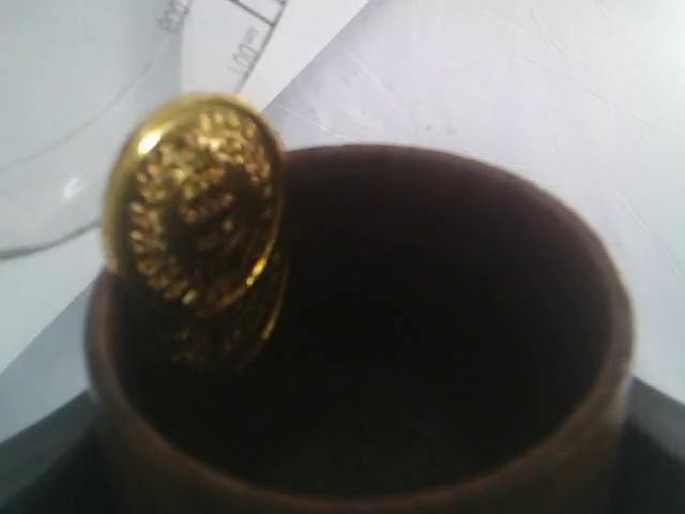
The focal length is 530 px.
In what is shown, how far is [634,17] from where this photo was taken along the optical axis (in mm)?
826

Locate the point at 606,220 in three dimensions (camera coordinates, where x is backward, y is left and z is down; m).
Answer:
(-0.662, -0.330, -0.016)

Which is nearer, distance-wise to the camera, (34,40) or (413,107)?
(34,40)

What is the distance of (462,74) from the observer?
78.5 cm

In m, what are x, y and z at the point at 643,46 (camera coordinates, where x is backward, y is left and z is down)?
(-0.796, -0.452, -0.278)

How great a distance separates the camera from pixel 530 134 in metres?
0.73

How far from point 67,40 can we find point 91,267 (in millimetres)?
235

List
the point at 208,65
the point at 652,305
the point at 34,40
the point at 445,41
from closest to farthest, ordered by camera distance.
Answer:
the point at 34,40 < the point at 208,65 < the point at 652,305 < the point at 445,41

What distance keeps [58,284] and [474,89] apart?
0.60 metres

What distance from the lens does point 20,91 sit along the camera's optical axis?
27.2cm

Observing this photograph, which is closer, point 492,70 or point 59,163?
point 59,163

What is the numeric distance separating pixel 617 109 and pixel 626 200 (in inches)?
5.93

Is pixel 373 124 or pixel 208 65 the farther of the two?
pixel 373 124

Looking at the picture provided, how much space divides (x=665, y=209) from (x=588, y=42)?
301 mm

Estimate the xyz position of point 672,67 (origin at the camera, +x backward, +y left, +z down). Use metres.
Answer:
(-0.771, -0.480, -0.239)

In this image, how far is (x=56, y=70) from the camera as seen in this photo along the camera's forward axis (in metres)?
0.29

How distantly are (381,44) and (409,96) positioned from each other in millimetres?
108

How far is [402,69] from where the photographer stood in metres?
0.79

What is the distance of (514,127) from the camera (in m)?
0.74

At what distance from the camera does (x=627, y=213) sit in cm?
66.0

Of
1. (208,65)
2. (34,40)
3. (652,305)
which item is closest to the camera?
(34,40)

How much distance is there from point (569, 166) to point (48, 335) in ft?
2.07

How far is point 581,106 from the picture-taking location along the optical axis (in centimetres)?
74.7
